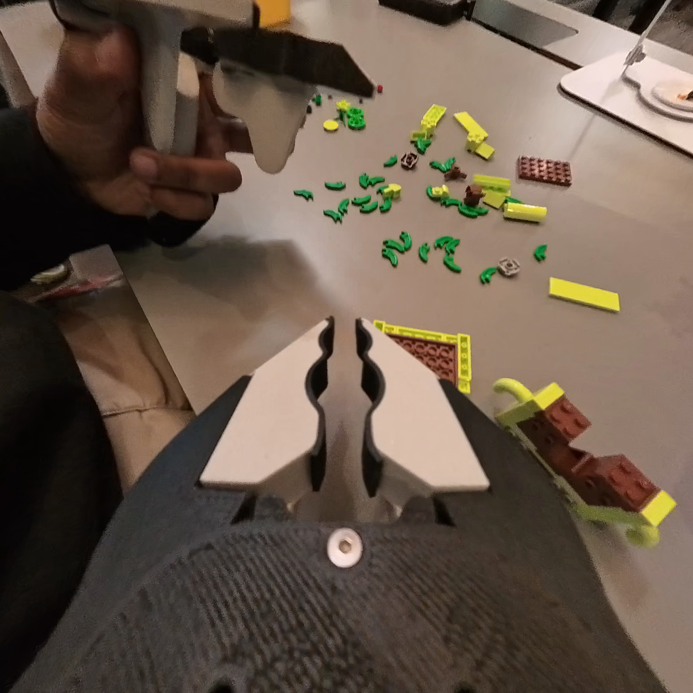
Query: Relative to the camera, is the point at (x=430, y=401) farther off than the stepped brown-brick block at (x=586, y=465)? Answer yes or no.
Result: No
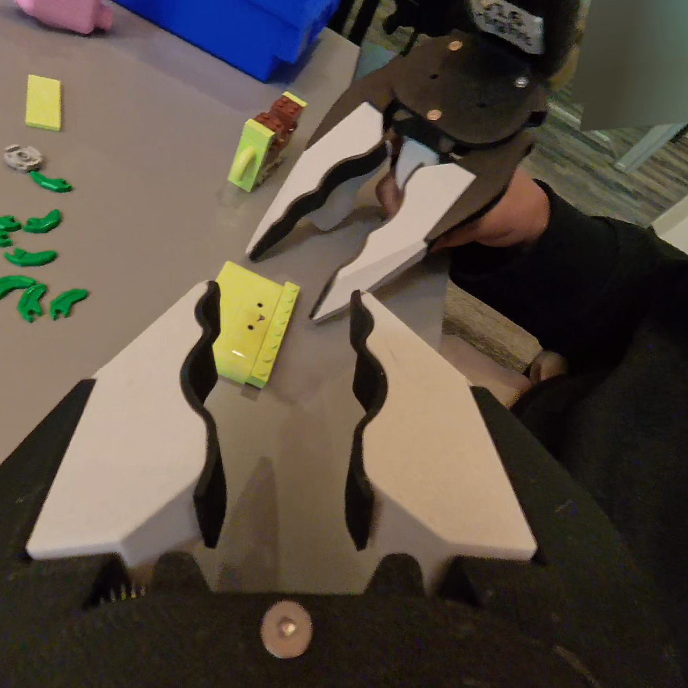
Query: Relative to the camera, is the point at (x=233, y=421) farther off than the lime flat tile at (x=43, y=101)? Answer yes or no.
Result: No
